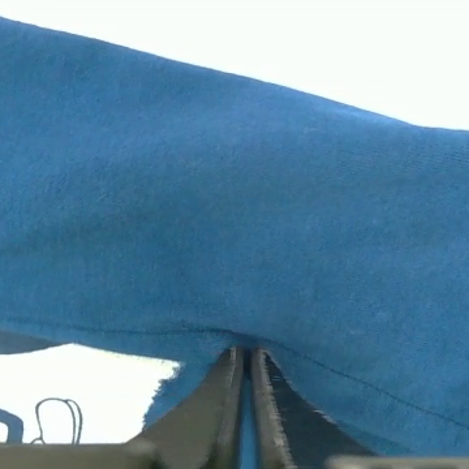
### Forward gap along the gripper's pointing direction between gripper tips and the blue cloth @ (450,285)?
0.4 inches

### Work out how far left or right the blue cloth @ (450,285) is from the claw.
right: 2.2 inches

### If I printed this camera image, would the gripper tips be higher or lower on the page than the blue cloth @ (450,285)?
lower

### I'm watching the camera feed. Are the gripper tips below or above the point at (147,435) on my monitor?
above

